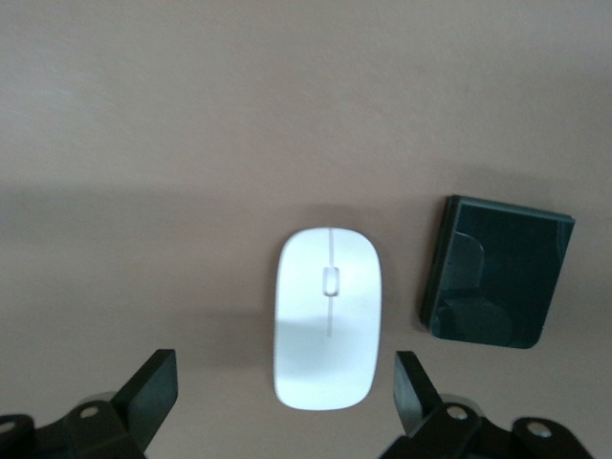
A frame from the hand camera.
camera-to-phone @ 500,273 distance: 212mm
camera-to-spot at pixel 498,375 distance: 241mm
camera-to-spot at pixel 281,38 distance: 194mm
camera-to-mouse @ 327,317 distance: 198mm
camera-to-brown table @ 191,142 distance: 200mm
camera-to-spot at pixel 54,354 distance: 215mm
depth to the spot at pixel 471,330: 217mm
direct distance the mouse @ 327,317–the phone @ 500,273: 103mm
